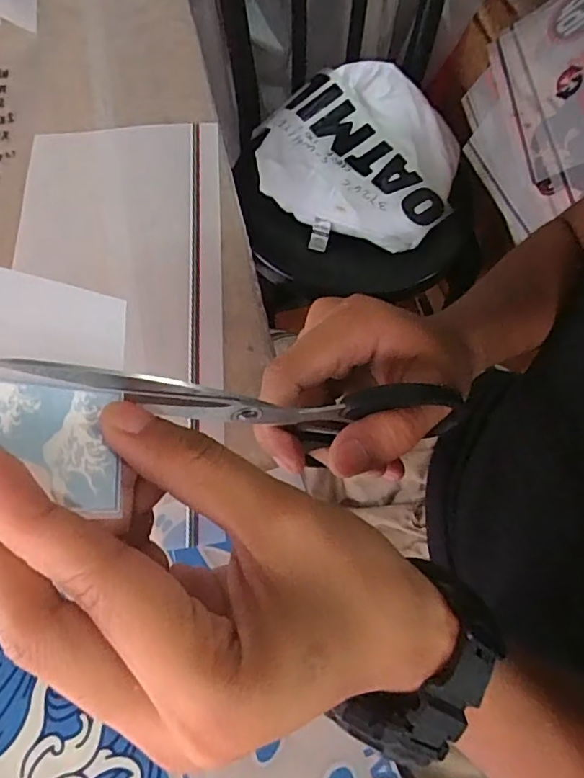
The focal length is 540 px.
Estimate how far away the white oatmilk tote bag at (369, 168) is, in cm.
81.7
